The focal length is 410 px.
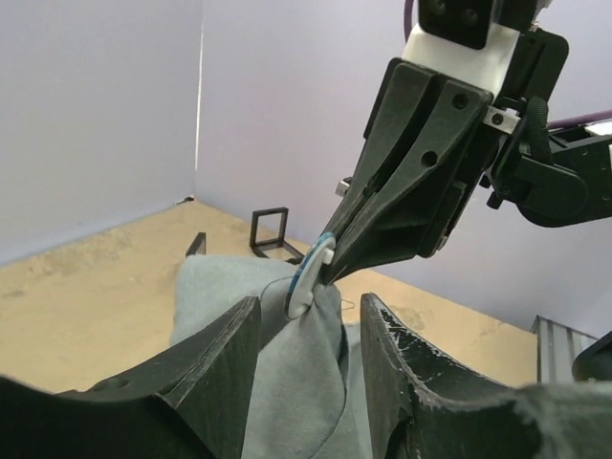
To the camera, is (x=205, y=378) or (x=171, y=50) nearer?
(x=205, y=378)

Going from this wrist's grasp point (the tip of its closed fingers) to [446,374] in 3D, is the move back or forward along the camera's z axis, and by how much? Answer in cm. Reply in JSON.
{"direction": "back", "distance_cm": 7.1}

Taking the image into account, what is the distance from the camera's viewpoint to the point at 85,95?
0.643 m

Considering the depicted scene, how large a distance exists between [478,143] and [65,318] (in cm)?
50.6

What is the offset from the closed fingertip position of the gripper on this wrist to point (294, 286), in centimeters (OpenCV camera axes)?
(-0.7, -0.2, 2.6)

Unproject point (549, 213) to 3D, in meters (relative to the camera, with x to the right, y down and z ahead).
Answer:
(0.170, -0.011, 0.275)

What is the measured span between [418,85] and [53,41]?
1.882 ft

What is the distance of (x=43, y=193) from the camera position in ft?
2.096

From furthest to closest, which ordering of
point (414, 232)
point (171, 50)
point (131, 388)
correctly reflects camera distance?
point (171, 50)
point (414, 232)
point (131, 388)

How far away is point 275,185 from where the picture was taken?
81.8 cm

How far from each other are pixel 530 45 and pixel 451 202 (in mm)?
120

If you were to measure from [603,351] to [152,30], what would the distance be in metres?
0.779

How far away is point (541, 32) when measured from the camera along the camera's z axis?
9.84 inches

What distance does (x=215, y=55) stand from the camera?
80.1 cm

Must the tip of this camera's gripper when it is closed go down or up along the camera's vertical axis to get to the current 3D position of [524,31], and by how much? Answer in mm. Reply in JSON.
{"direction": "up", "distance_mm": 126}

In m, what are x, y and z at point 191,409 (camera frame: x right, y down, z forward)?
(-0.021, 0.033, 0.076)

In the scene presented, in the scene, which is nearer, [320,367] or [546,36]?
[320,367]

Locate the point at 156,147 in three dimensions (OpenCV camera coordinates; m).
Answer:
(-0.283, -0.155, 0.800)

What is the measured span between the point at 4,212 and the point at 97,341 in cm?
26.4

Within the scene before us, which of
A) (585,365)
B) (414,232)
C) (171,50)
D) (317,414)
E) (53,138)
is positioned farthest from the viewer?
(171,50)

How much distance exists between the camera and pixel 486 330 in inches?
24.46

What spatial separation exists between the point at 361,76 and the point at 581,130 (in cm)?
43.7

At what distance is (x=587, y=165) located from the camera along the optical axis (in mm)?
266

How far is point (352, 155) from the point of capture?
2.350 feet

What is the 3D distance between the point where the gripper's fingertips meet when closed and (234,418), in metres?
0.050

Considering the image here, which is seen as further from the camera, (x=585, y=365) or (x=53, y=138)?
(x=53, y=138)

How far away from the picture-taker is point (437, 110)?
20.6 cm
